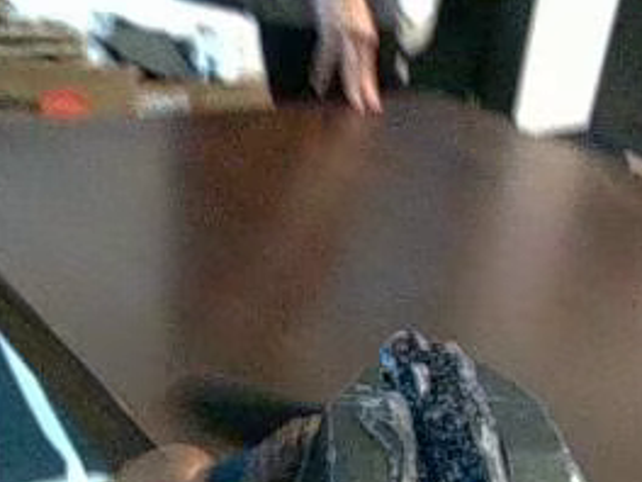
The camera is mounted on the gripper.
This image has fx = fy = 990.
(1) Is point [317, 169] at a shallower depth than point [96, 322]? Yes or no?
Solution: No.
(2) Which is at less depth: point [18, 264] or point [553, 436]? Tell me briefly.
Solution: Point [553, 436] is closer.
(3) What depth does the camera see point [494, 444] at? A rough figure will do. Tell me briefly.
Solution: Estimated at 88 mm.
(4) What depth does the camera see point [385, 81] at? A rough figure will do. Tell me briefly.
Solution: About 1095 mm.
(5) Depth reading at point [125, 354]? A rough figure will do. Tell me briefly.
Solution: That's 486 mm.
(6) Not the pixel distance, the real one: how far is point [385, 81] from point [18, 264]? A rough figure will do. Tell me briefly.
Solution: Best guess: 616 mm.
